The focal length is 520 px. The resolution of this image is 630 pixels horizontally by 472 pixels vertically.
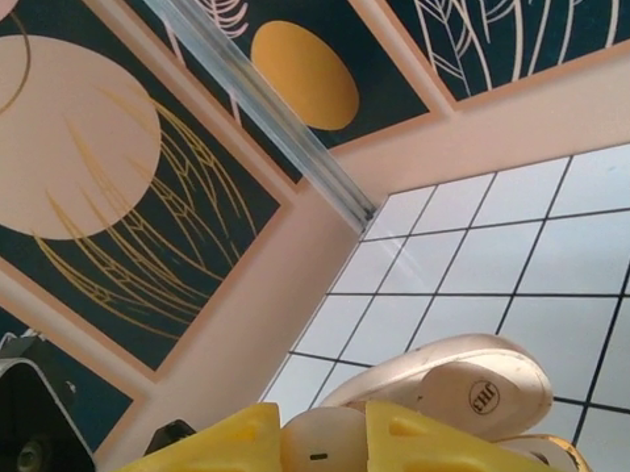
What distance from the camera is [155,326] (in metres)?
0.684

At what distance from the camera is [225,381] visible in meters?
0.728

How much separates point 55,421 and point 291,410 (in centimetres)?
52.9

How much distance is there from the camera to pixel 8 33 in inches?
24.20

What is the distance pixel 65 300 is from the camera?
0.626 metres

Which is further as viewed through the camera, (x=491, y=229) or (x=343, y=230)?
(x=343, y=230)

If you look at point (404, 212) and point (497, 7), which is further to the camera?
point (404, 212)

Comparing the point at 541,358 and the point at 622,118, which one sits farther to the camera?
the point at 622,118

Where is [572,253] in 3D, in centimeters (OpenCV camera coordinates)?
(24.2, 1.6, 48.7)

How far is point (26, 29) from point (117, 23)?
4.44 inches

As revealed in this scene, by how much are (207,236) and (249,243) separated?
67 mm

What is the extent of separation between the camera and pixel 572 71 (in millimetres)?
515

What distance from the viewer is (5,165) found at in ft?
1.978

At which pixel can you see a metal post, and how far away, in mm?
[221,67], 756 mm

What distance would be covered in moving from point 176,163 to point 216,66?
0.156 meters

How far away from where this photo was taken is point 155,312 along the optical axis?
686 mm

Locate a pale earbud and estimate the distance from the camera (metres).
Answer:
[315,447], 0.086 metres

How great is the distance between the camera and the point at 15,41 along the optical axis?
24.36 inches

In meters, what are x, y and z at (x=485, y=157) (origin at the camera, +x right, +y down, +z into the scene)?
(0.218, -0.100, 0.664)
